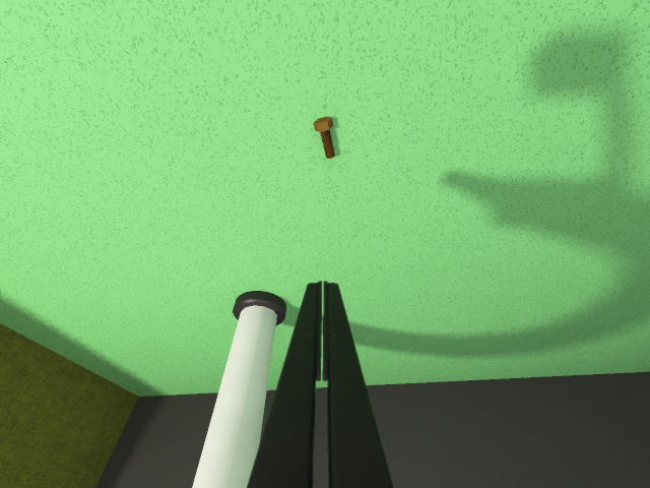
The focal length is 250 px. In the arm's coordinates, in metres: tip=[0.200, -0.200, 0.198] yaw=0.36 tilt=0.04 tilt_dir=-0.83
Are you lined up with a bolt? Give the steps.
Bolt: at (325, 134)
Where the gripper would land: (322, 138)
Offset right in the image ≈ 0.003 m
Offset up in the image ≈ 0.008 m
Image right, in the arm's axes = (cos(yaw), sin(yaw)) = (cos(0.36), sin(0.36)) = (0.936, 0.352)
Image up, in the arm's axes = (-sin(yaw), cos(yaw)) = (-0.352, 0.936)
Move = offset right × image right + offset up × image up = 0.003 × (0.936, 0.352) + 0.008 × (-0.352, 0.936) = (0.000, 0.009) m
Goal = tip + move = (0.200, -0.200) + (0.000, 0.009) = (0.200, -0.191) m
Distance to move = √(0.000² + 0.009²) = 0.009 m
Lined up (within 0.02 m)? 0.009 < 0.02, so yes
